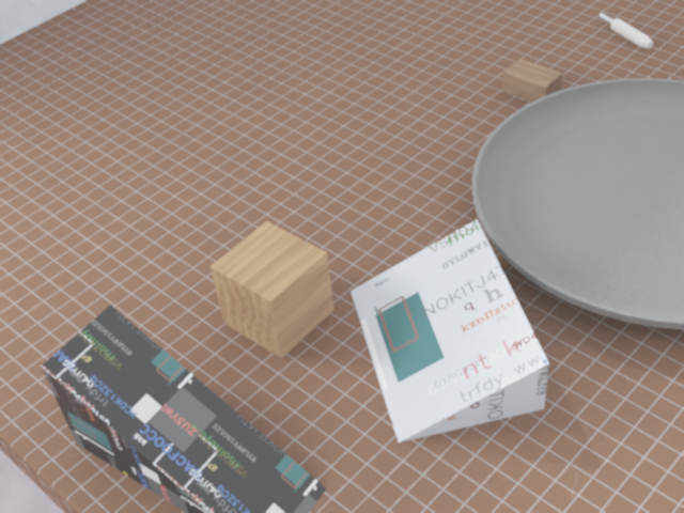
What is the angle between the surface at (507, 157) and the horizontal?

approximately 25°

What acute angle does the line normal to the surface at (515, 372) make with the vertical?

approximately 25°

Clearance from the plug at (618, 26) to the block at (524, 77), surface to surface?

approximately 8.9 cm

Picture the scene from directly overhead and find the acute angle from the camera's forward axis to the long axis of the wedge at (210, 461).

approximately 51°

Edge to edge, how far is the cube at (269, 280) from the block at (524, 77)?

approximately 24.9 cm

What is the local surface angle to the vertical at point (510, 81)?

approximately 1°

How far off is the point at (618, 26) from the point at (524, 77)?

approximately 11.9 cm

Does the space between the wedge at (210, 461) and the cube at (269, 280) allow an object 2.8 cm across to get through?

yep

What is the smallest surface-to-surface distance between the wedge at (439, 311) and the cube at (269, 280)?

approximately 1.3 cm

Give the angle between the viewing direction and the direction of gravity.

approximately 47°

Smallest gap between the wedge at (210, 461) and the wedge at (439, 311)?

approximately 4.6 cm

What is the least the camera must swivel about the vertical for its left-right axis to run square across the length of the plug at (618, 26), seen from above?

approximately 25°

